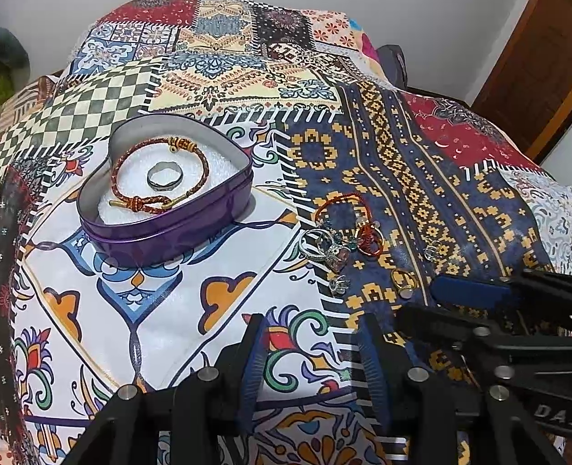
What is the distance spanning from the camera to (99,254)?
5.14 inches

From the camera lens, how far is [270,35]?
19.87 inches

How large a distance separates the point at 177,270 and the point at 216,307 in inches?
1.16

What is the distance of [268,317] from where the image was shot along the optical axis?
13.1 cm

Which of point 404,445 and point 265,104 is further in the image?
point 265,104

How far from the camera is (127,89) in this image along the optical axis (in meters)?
0.21

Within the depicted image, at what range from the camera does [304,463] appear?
79 mm

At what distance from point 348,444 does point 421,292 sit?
0.338ft

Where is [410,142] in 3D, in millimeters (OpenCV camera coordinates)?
(122, -91, 248)

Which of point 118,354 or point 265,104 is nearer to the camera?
point 118,354

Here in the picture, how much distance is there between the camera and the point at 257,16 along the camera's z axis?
52.4 cm

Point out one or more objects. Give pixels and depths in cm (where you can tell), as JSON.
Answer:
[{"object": "braided red-gold bracelet", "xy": [157, 171]}, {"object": "wooden door", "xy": [554, 41]}, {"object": "bedspread", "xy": [155, 322], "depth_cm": 11.3}, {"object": "purple heart-shaped tin", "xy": [169, 227], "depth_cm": 12.5}, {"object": "gold ring", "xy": [404, 278]}]

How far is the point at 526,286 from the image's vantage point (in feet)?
0.37

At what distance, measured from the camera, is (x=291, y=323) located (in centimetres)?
13.1

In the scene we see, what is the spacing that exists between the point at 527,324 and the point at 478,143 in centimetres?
17.6

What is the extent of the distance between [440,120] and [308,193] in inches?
7.75

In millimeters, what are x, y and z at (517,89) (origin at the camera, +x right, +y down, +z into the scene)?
(1445, -978, 1140)

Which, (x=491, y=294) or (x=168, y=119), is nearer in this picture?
(x=491, y=294)
